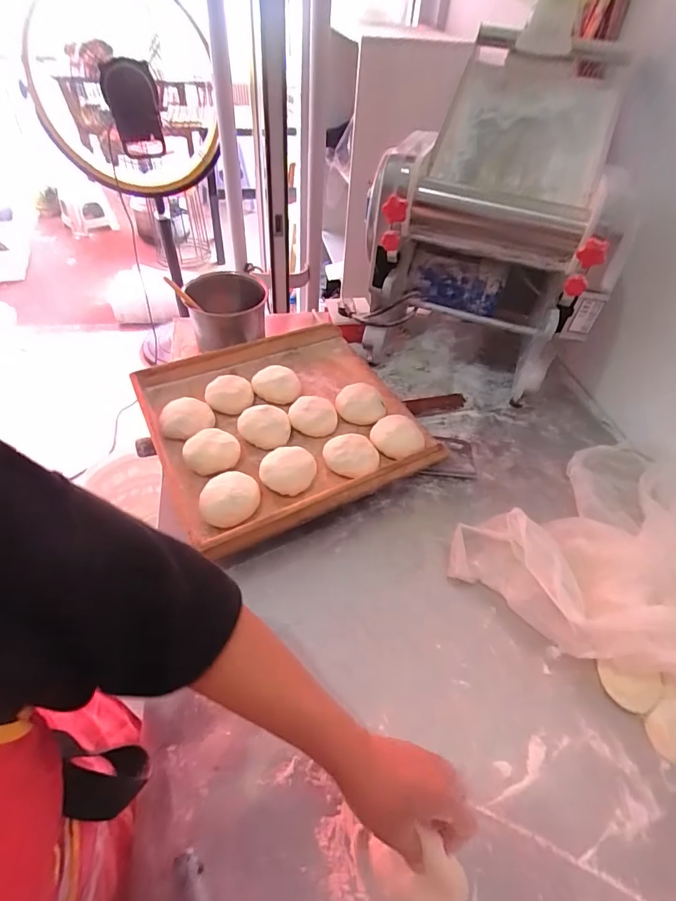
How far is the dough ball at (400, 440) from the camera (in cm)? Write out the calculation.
Endpoints: (369, 438), (425, 438)
Real size ≈ 8.3 cm
Size in the image = 425 - 369 = 56 px
Focal length ≈ 440 px
Depth = focal length × real size / size in the image = 440 × 8.3 / 56 = 65.2 cm
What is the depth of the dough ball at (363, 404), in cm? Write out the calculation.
Endpoints: (335, 406), (385, 406)
Real size ≈ 8.3 cm
Size in the image = 385 - 335 = 50 px
Depth = focal length × real size / size in the image = 440 × 8.3 / 50 = 73.0 cm
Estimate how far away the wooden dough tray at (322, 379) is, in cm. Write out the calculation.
Endpoints: (158, 527), (443, 445)
Real size ≈ 47.4 cm
Size in the image = √((443 - 158)² + (527 - 445)²) = 297 px
Depth = focal length × real size / size in the image = 440 × 47.4 / 297 = 70.2 cm
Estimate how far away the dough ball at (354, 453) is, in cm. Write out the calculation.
Endpoints: (322, 456), (379, 456)
Real size ≈ 8.4 cm
Size in the image = 379 - 322 = 57 px
Depth = focal length × real size / size in the image = 440 × 8.4 / 57 = 64.8 cm
